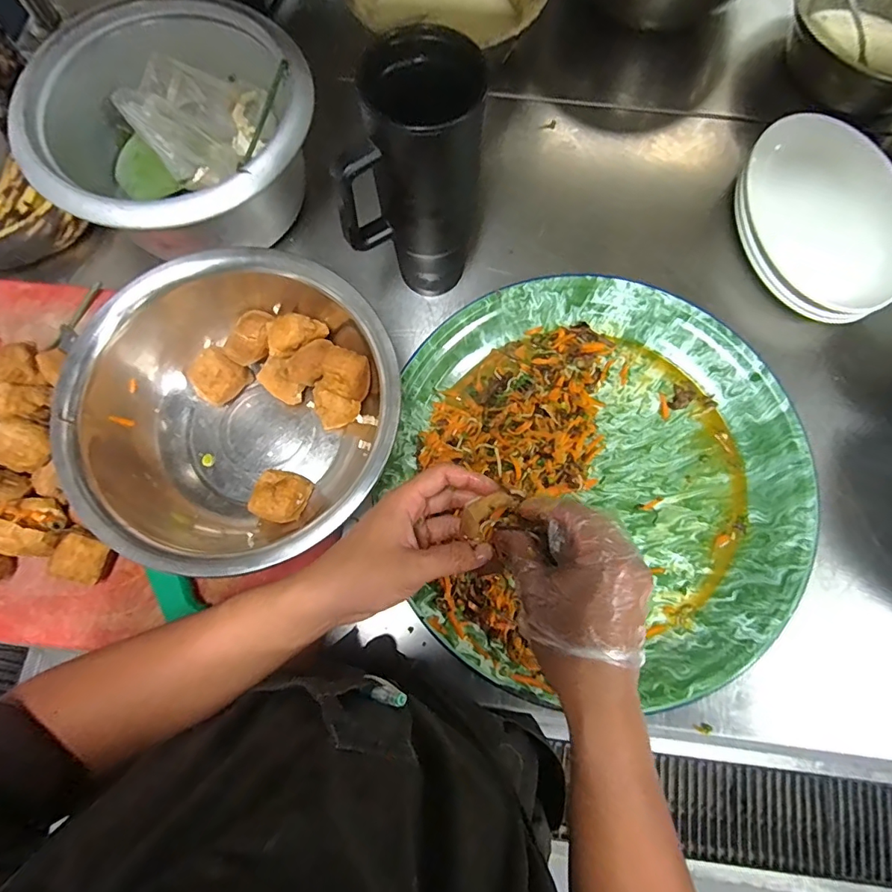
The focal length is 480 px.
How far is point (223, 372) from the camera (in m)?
0.478
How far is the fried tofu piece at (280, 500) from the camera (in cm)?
47.4
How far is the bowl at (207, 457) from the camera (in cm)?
46.4
